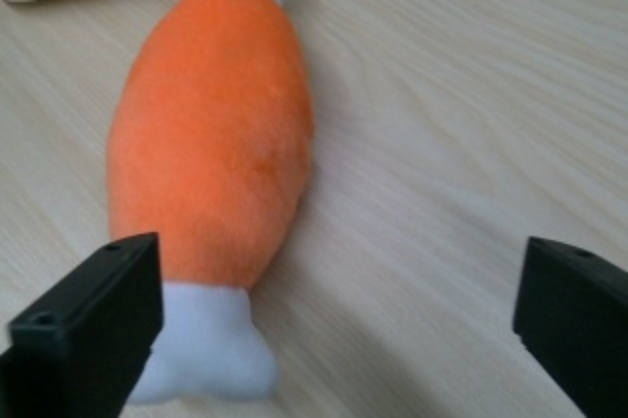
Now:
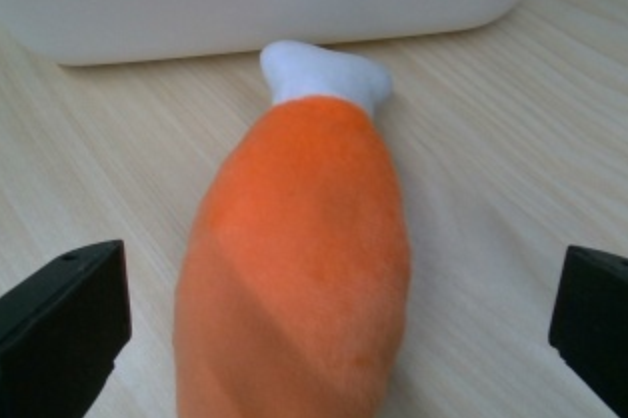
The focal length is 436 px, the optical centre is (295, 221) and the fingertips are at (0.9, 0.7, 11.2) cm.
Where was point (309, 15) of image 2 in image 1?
out of view
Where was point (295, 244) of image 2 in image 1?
[197, 76]
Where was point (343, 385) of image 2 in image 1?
[243, 184]
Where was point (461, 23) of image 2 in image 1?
out of view
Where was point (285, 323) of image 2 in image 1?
[189, 135]
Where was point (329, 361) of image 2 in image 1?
[228, 163]
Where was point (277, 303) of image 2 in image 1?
[182, 121]
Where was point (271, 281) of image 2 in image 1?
[177, 104]
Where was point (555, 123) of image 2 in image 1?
[451, 5]
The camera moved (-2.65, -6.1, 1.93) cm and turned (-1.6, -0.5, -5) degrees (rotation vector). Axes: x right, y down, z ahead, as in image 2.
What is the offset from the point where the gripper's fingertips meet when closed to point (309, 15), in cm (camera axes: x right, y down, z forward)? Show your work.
In image 1: out of view, so can't triangulate
Estimated depth ≈ 18.4 cm
Right of the camera = (x - centre x) × depth / focal length = (309 - 295) × 18.4 / 436 = 0.6 cm
Down from the camera = (y - centre y) × depth / focal length = (15 - 221) × 18.4 / 436 = -8.7 cm
From the fingertips = (right, down, depth) - fingertips = (0.6, -8.7, 18.4) - (0.9, 0.7, 11.2) = (-0.3, -9.4, 7.2) cm
Would the fingertips close on that exact spot? no
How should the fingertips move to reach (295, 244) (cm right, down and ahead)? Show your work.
In image 1: (197, 76)
Lens distortion: small
With the camera's turn undone = (197, 76) rotated by (1.6, 0.5, 5) degrees = (214, 55)
Disparity in y = 55 - 244 = -189 px
Pixels from centre = 55 - 221 = -166 px
Depth = (focal length × move down - pixels from centre × move ahead) / disparity = (436 × (-6.1) - (-166) × 1.93) / (-189) = (-2659.6 - (-320.38)) / (-189) = -2339.22 / (-189) = 12.4 cm
Right of the camera = (x - centre x) × depth / focal length = (295 - 295) × 12.4 / 436 = 0.0 cm
Down from the camera = (y - centre y) × depth / focal length = (244 - 221) × 12.4 / 436 = 0.7 cm
From the fingertips = (right, down, depth) - fingertips = (0.0, 0.7, 12.4) - (0.9, 0.7, 11.2) = (-0.9, 0.0, 1.2) cm
Would the fingertips close on that exact spot? maybe
